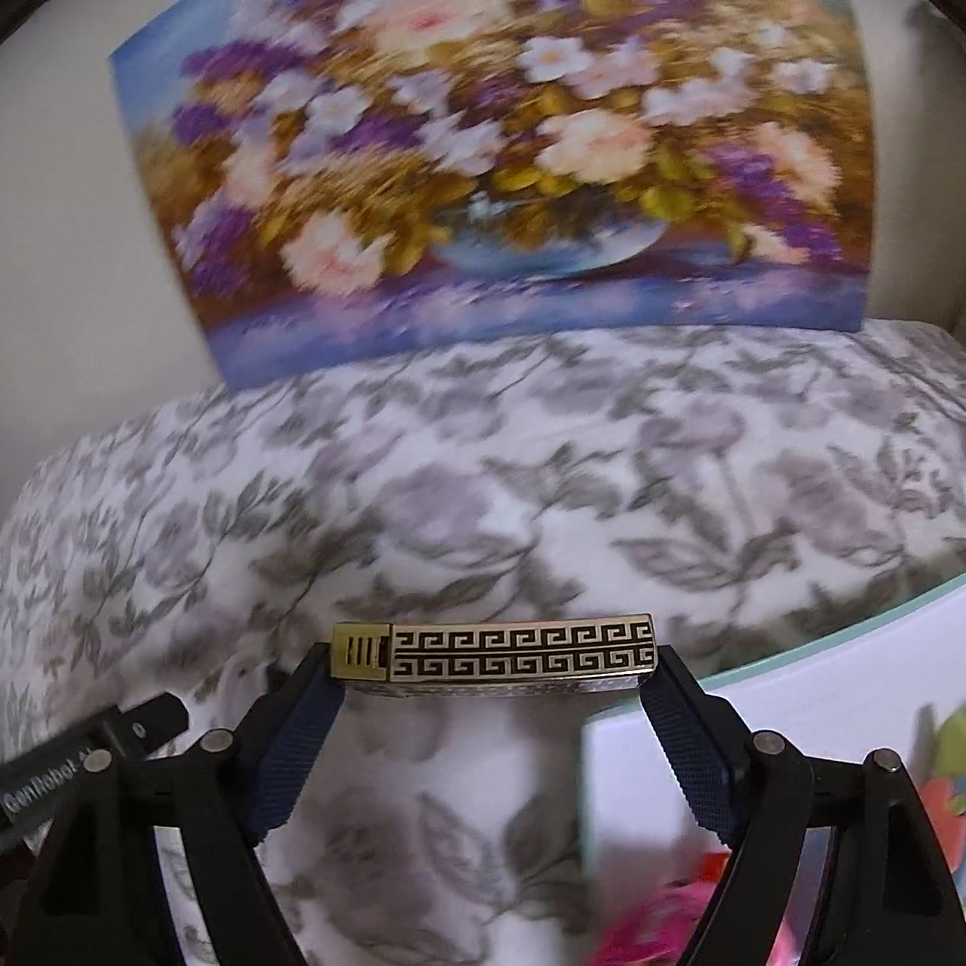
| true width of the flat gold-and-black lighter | 1.7 centimetres. |
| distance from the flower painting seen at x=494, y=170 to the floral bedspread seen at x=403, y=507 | 23.4 centimetres. |
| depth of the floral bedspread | 23.7 centimetres. |
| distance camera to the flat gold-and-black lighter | 10.8 centimetres. |
